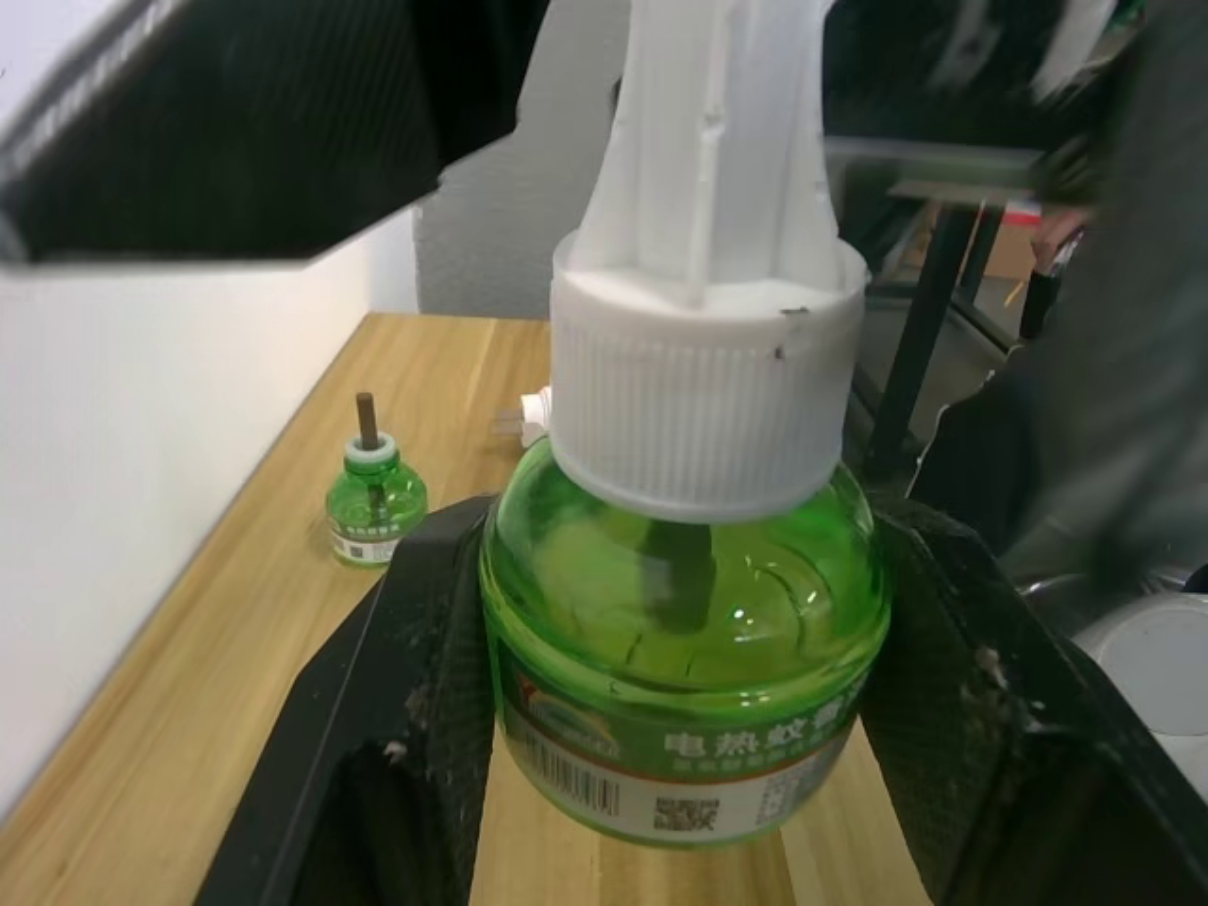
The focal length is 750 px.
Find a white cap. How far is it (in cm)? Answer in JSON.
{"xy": [706, 302], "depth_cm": 5.5}
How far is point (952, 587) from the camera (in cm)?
6.7
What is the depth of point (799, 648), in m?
0.065
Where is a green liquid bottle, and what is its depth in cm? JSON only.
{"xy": [769, 633], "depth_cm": 6.4}
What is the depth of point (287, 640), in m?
0.307
